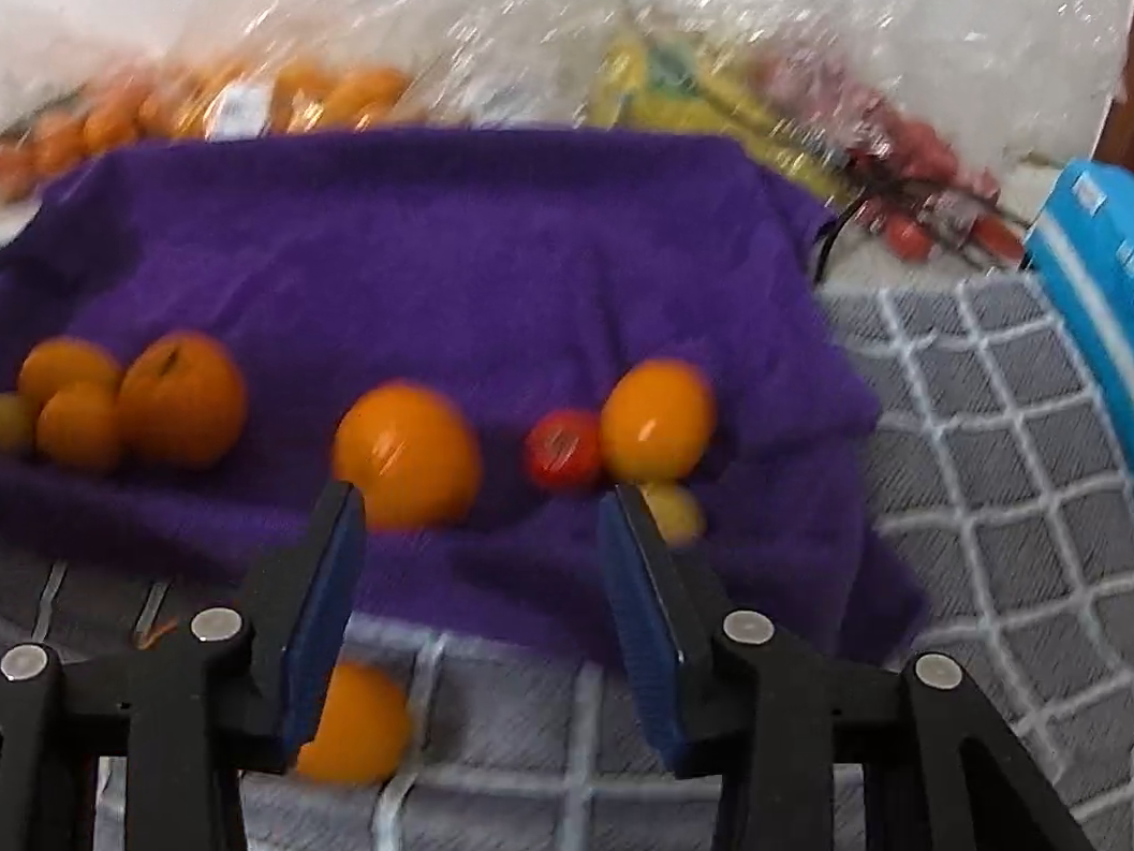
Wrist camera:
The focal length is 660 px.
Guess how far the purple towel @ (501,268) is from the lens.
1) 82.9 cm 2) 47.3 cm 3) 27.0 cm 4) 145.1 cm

3

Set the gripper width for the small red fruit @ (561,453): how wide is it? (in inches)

0.8 in.

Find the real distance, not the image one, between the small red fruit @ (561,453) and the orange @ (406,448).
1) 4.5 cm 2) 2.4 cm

1

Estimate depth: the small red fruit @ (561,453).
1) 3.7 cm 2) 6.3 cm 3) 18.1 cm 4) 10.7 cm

3

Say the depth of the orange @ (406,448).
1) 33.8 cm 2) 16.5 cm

2

